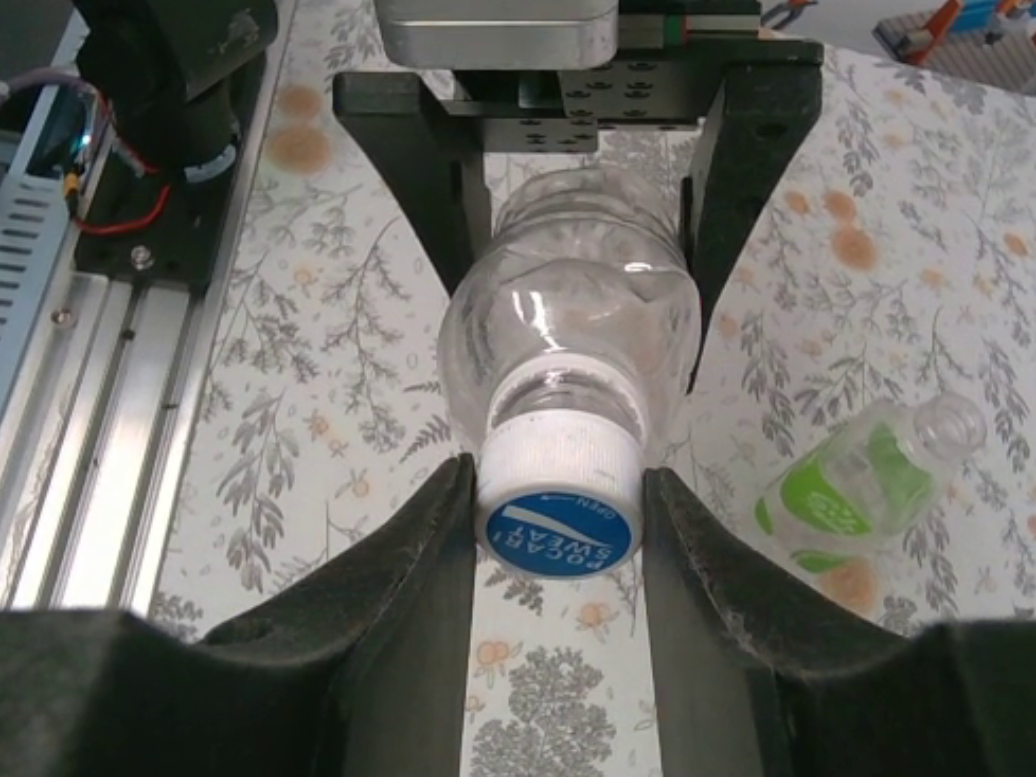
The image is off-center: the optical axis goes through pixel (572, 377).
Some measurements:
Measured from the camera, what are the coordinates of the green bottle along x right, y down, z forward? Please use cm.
13.7, 4.9, 39.9
